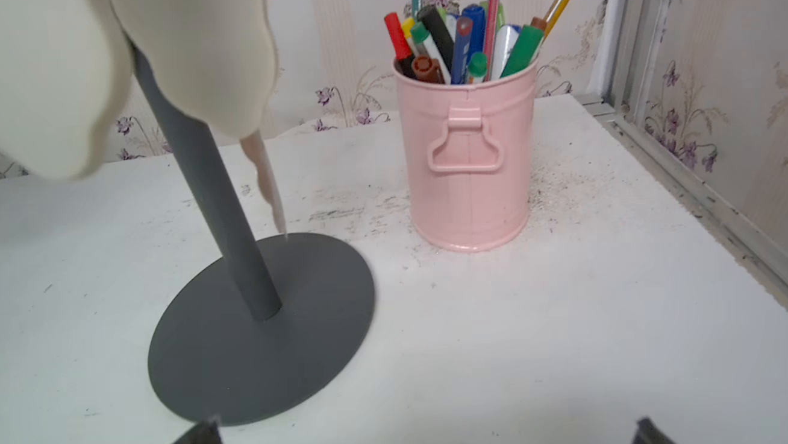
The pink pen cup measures 8.2 cm across.
